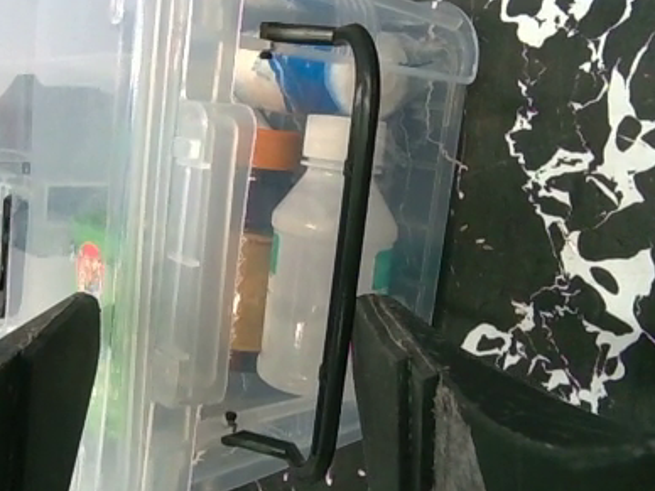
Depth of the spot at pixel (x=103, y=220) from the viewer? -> Roughly 0.153 m.
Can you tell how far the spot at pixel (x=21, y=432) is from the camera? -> Roughly 0.092 m.
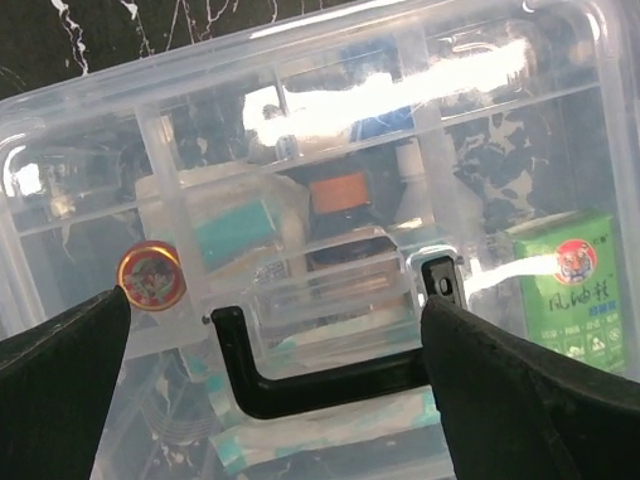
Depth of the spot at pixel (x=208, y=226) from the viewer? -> Roughly 0.158 m.
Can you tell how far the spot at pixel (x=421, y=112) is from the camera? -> Roughly 0.153 m.
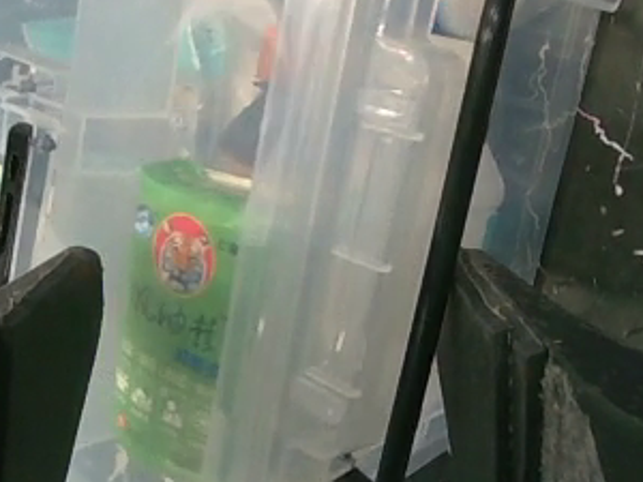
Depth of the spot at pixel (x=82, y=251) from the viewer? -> Roughly 0.140 m.
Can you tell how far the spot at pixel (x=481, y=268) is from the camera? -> Roughly 0.128 m.
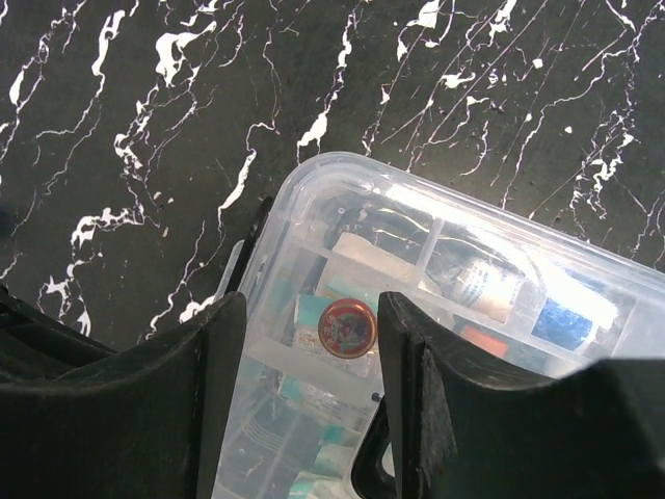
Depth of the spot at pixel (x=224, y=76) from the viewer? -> Roughly 0.296 m.
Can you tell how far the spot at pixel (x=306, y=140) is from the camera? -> Roughly 0.290 m.
